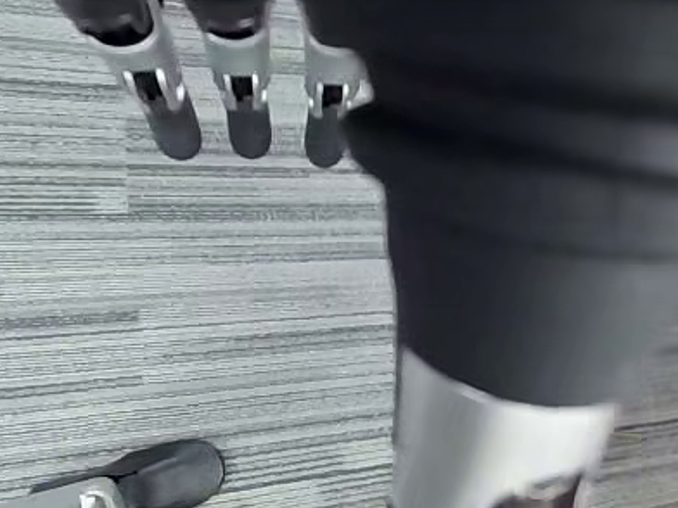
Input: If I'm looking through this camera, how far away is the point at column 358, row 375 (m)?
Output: The depth of the point at column 358, row 375 is 0.633 metres.
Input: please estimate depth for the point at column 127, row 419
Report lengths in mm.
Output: In camera coordinates, the point at column 127, row 419 has a depth of 549 millimetres.
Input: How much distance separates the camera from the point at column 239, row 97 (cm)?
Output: The point at column 239, row 97 sits 17.1 centimetres from the camera.
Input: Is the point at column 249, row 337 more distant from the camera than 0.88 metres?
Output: no
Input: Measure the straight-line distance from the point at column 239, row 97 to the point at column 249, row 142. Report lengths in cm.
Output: The 3D distance between the point at column 239, row 97 and the point at column 249, row 142 comes to 3.3 centimetres.
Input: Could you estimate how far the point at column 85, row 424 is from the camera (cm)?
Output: Measured from the camera, the point at column 85, row 424 is 53.6 centimetres away.
